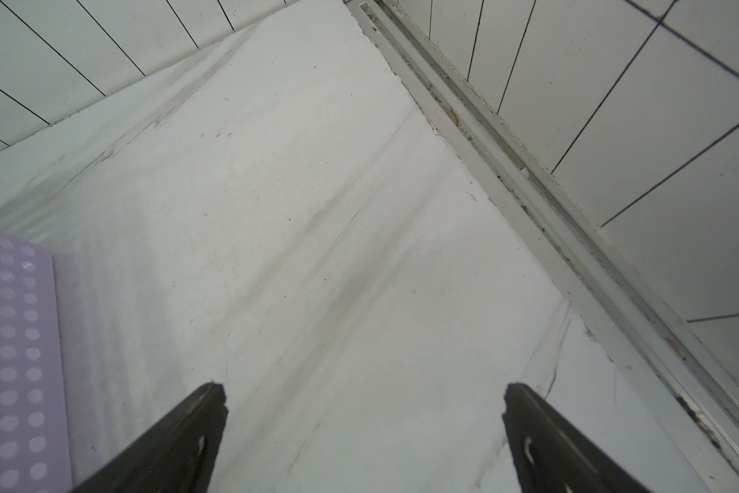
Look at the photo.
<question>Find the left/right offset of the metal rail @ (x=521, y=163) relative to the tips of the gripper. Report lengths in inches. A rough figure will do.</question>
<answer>6 inches right</answer>
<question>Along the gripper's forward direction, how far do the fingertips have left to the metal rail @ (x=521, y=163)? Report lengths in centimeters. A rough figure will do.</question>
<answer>Approximately 21 centimeters</answer>
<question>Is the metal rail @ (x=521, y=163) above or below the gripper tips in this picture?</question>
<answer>Above</answer>
